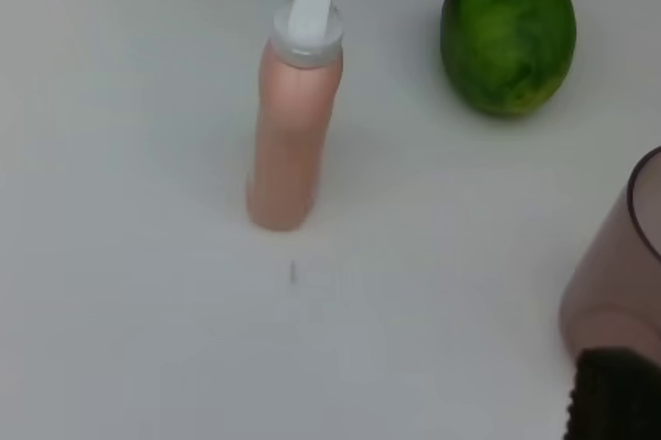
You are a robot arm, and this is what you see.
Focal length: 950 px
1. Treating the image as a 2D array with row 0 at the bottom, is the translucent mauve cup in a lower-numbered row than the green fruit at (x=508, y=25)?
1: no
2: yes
2
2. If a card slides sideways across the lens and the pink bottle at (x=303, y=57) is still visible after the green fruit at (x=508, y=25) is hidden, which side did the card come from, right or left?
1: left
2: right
2
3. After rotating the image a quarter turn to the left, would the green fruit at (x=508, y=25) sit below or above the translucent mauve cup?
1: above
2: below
2
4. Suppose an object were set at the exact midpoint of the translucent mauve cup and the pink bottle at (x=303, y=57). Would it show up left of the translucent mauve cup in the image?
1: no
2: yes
2
